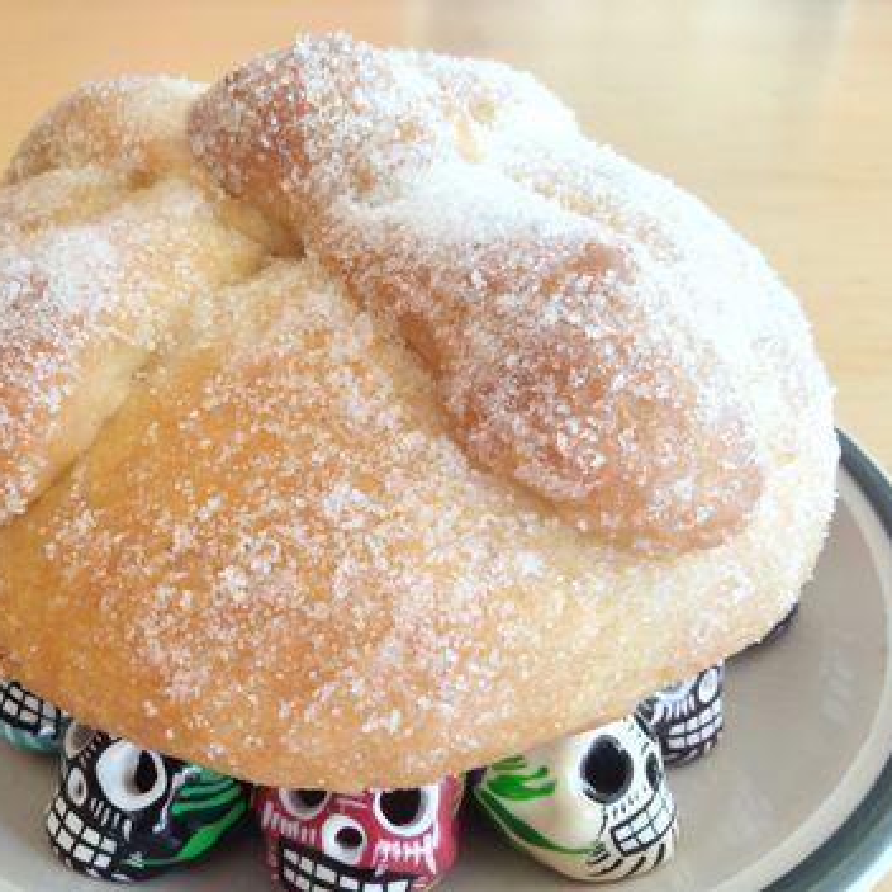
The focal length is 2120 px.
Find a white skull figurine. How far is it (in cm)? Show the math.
Pixel: (586, 802)
Opposite edges: (475, 794), (675, 809)
Apparent size = √((675 − 475)² + (809 − 794)²) = 201 px
Actual size ≈ 3.5 cm
Distance = focal length × actual size ÷ apparent size = 2120 × 3.5 ÷ 201 = 36.9 cm
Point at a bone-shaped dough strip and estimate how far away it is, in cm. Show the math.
Pixel: (500, 280)
Opposite edges: (267, 57), (743, 518)
Apparent size = √((743 − 267)² + (518 − 57)²) = 663 px
Actual size ≈ 10.8 cm
Distance = focal length × actual size ÷ apparent size = 2120 × 10.8 ÷ 663 = 34.5 cm
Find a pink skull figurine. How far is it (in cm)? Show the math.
Pixel: (358, 850)
Opposite edges: (267, 855), (454, 845)
Apparent size = √((454 − 267)² + (855 − 845)²) = 187 px
Actual size ≈ 3.2 cm
Distance = focal length × actual size ÷ apparent size = 2120 × 3.2 ÷ 187 = 36.3 cm
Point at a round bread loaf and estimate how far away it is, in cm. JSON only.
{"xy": [343, 416], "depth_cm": 34.2}
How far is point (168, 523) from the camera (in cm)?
34.1
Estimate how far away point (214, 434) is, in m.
0.345
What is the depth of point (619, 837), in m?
0.362
